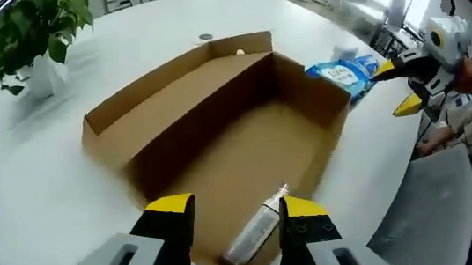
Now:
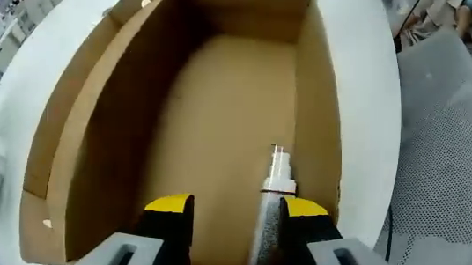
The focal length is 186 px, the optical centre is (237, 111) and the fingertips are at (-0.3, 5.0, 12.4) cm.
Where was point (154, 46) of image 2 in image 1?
[237, 90]
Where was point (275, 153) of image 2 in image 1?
[282, 188]
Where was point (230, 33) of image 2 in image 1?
[289, 102]
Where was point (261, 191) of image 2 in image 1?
[262, 205]
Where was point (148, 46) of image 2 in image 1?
[230, 88]
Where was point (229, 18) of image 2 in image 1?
[292, 90]
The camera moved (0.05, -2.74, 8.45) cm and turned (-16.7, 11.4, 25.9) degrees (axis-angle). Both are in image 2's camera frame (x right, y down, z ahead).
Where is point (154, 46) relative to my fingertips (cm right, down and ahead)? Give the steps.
In image 1: (237, 90)
Lens distortion: too large to triangulate
Depth by eye ≈ 16.0 cm
Right of the camera ≈ -8.1 cm
Down from the camera ≈ -6.4 cm
Offset = (right, down, depth) - fingertips = (-8.1, -6.4, 16.0) - (-0.3, 5.0, 12.4) = (-7.8, -11.4, 3.6) cm
Between the fingers? no
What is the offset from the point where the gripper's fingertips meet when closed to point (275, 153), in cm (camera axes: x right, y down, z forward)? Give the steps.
In image 1: (282, 188)
Lens distortion: too large to triangulate
Depth by eye ≈ 16.1 cm
Right of the camera ≈ 3.4 cm
Down from the camera ≈ 3.8 cm
Offset = (right, down, depth) - fingertips = (3.4, 3.8, 16.1) - (-0.3, 5.0, 12.4) = (3.7, -1.2, 3.7) cm
Between the fingers? no
